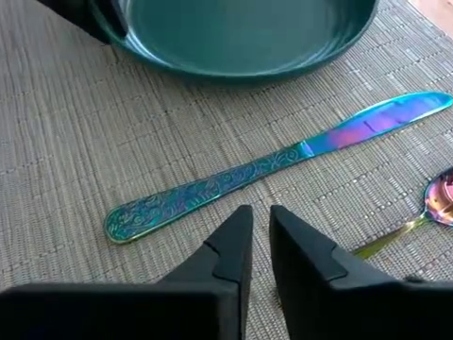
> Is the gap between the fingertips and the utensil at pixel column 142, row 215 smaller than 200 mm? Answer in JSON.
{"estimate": true}
